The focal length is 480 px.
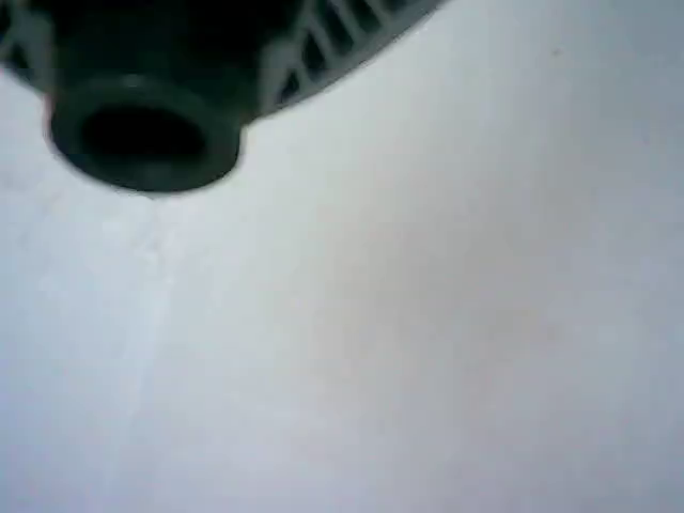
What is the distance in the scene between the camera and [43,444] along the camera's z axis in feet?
0.858

